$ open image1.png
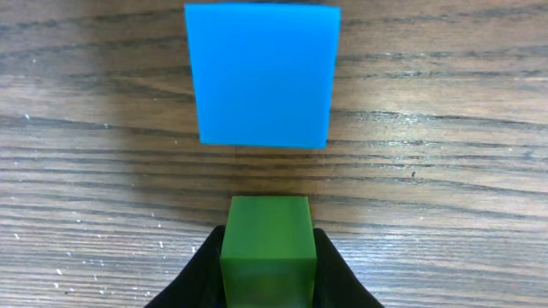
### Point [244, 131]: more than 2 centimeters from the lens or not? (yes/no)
yes

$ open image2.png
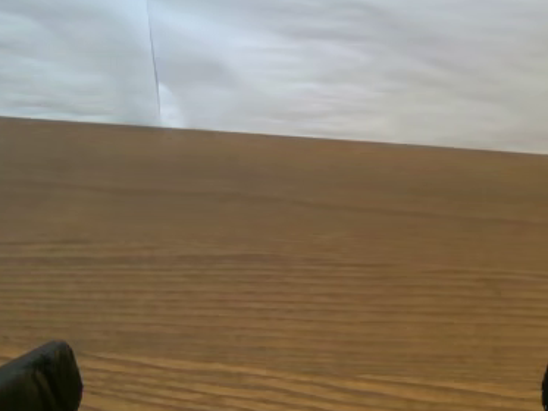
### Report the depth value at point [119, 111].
65.9 centimeters

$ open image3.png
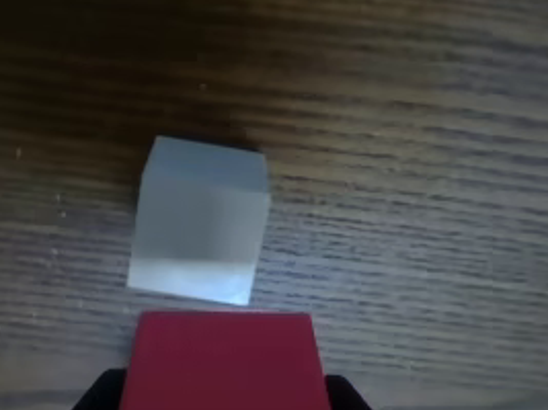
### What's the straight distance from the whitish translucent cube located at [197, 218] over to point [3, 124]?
5.2 centimeters

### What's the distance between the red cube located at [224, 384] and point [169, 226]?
6.0 centimeters

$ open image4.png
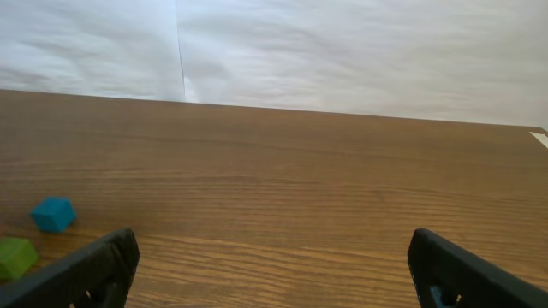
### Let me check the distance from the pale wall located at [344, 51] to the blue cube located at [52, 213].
53.3 centimeters

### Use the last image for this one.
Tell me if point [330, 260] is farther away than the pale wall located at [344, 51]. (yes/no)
no

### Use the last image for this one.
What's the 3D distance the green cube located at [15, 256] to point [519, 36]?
80.9 centimeters

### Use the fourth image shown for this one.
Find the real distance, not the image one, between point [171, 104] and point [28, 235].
38.3 centimeters

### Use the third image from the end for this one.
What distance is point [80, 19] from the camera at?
60.5 centimeters

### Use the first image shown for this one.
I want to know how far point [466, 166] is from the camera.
8.9 centimeters

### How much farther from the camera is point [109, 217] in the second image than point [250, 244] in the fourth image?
15.5 centimeters

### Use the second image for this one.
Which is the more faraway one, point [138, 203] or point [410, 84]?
point [410, 84]

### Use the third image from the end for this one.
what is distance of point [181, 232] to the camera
44.7 centimeters

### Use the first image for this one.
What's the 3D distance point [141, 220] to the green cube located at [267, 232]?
5.4 centimeters

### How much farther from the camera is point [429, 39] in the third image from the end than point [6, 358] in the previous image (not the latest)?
38.1 centimeters

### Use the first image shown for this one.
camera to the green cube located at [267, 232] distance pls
8.1 centimeters

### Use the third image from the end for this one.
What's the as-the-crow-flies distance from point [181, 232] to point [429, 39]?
35.9 centimeters

